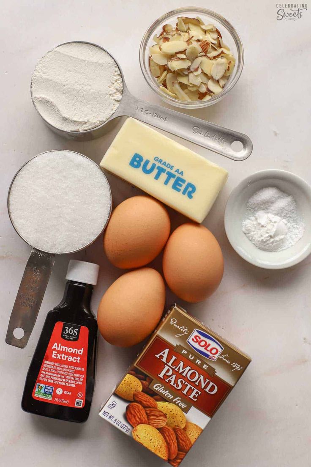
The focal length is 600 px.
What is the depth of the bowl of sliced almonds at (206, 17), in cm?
43.0
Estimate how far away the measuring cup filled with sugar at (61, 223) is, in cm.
41.4
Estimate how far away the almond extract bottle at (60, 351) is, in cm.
42.2
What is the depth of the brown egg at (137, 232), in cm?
40.4
